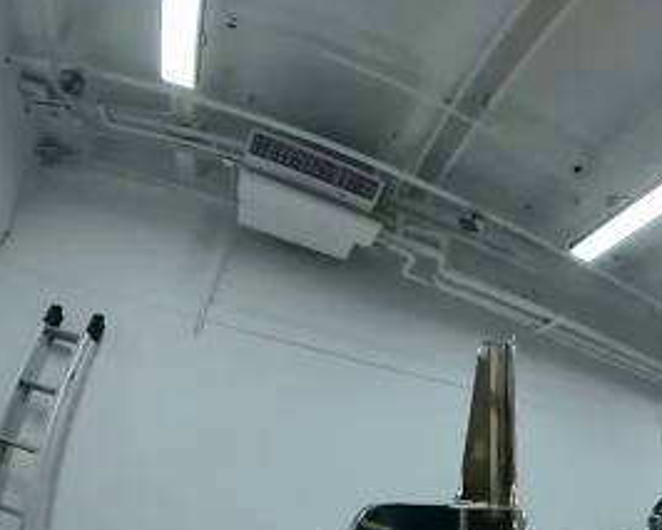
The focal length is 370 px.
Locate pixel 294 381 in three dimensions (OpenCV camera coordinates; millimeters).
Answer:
(-554, 1580, 5285)

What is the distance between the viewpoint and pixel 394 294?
6.269 m

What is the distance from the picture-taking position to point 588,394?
5790 mm

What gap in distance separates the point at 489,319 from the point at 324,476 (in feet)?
12.812

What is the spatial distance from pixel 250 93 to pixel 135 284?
9.890 ft

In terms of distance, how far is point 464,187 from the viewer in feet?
19.450

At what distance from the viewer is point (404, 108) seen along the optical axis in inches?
197.92

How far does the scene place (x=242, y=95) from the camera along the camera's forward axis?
5.597 meters

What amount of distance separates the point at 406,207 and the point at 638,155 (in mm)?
3461

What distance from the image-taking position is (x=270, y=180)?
520.1 cm

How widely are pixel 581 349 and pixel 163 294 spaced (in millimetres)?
6949

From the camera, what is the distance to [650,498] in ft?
15.273

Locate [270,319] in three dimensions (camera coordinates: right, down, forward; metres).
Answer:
(-0.894, 0.765, 5.743)

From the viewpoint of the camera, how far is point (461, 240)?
5652 mm

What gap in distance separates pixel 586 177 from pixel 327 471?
5.710 meters

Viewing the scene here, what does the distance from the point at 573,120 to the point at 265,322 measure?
5071mm

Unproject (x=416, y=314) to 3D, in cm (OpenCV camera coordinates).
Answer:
(137.0, 78.5, 613.0)

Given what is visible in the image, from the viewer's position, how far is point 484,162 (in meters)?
5.457
